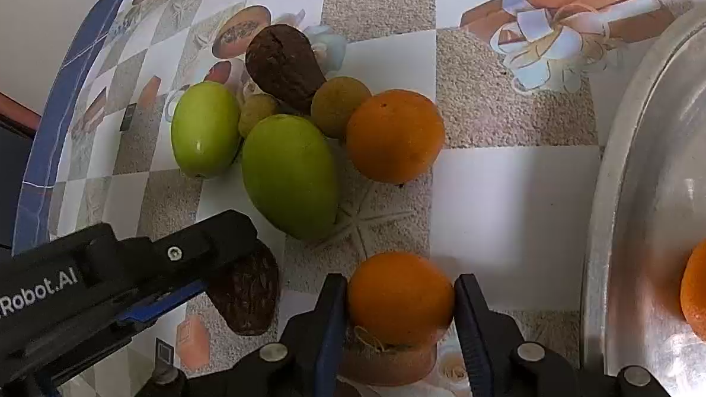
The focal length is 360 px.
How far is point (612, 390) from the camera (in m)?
0.066
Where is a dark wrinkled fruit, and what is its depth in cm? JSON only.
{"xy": [245, 291], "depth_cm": 12.8}
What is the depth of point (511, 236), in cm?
12.7
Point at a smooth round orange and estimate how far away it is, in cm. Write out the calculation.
Position in the image: (397, 130)
Opposite edges: (350, 159), (439, 114)
Span in the image = sqrt((439 - 350)^2 + (159 - 114)^2) = 100 px
True span: about 3.5 cm
Distance from the camera = focal length * true span / span in the image = 360 * 3.5 / 100 = 12.6 cm
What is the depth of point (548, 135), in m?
0.131
